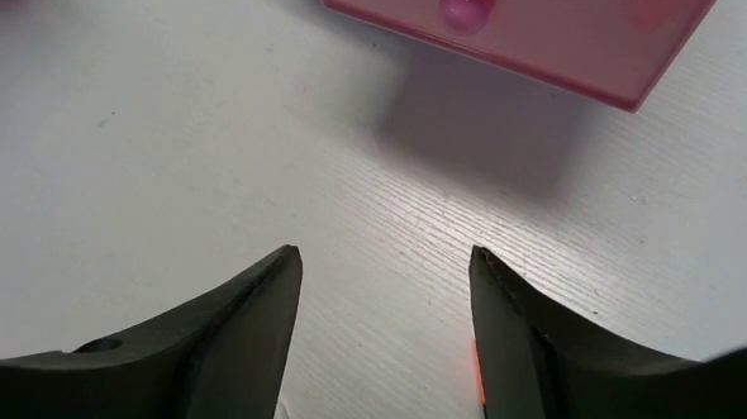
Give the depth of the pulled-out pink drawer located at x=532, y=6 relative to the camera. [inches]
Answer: Looks like 6.8 inches.
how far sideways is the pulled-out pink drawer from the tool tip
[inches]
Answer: Just about 2.0 inches right.
